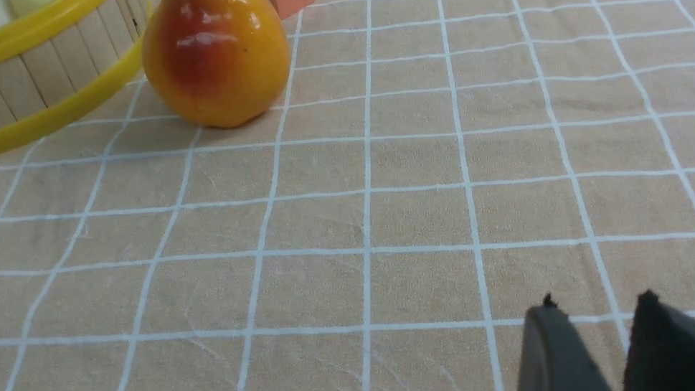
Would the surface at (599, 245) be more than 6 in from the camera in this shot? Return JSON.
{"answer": true}
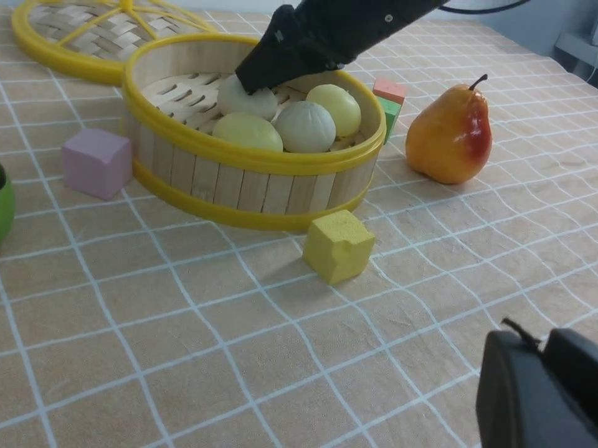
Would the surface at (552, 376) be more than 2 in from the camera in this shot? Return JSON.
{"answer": true}
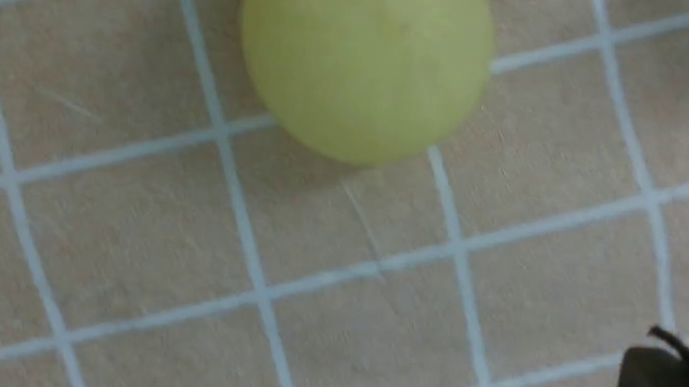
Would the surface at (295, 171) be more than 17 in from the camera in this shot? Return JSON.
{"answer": false}
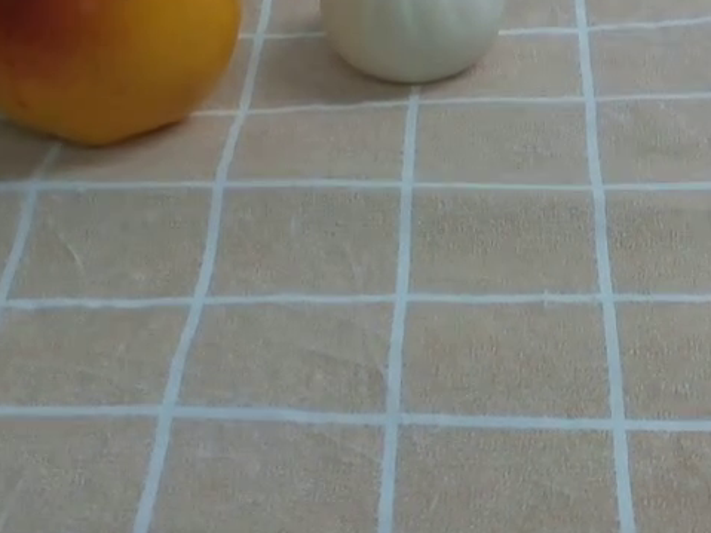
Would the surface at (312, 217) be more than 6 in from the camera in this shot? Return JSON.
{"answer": true}
